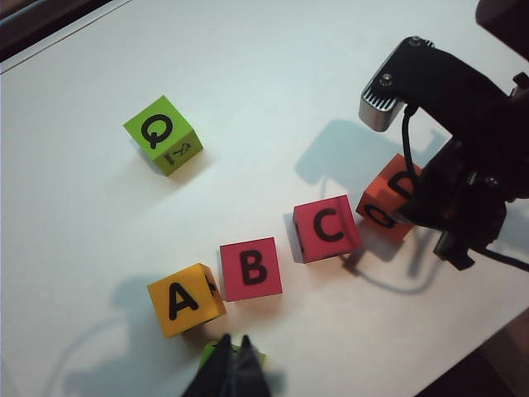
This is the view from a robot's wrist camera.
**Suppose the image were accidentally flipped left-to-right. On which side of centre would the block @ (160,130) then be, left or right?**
right

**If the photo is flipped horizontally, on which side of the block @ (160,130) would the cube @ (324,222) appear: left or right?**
left

